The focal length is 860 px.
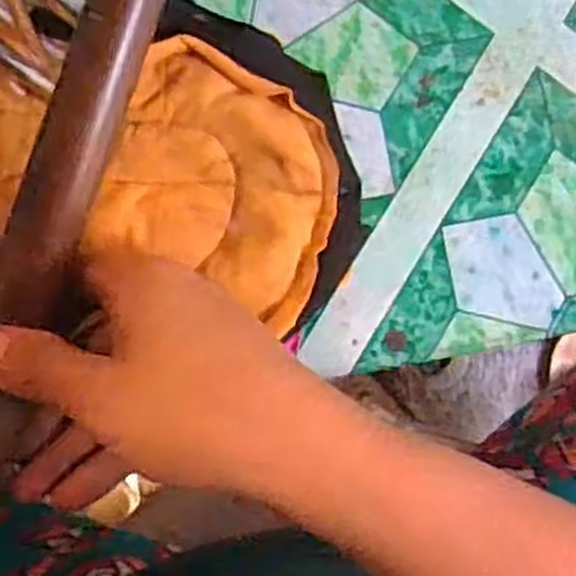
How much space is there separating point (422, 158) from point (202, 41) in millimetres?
100

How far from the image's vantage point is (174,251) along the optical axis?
1.110 ft

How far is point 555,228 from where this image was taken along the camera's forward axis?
0.349 metres

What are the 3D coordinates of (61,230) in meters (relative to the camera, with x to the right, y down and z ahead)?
(-0.076, -0.019, 0.295)

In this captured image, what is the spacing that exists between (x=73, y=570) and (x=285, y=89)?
0.257m

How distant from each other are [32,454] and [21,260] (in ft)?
0.236

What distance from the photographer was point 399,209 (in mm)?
351

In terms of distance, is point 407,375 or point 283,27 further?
point 407,375

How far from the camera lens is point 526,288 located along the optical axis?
1.139 ft

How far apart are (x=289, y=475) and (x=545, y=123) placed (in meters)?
0.190

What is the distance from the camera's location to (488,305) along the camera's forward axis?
1.136 ft

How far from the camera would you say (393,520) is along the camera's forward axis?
254 millimetres

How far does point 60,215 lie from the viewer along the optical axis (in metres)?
0.294

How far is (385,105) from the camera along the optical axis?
0.352m

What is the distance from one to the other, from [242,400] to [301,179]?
113mm

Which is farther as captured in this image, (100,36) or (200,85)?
(200,85)

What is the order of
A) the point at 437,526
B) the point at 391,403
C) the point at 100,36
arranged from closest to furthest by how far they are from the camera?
the point at 437,526 → the point at 100,36 → the point at 391,403

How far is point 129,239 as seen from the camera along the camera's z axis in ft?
1.095

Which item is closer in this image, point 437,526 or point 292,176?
point 437,526

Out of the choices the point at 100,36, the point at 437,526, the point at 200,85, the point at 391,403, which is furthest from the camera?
the point at 391,403

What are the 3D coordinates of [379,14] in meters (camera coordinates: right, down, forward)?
(0.038, -0.114, 0.353)

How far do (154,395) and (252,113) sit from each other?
129 millimetres

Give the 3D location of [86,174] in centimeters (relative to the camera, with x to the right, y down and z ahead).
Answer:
(-6.7, -3.8, 29.3)
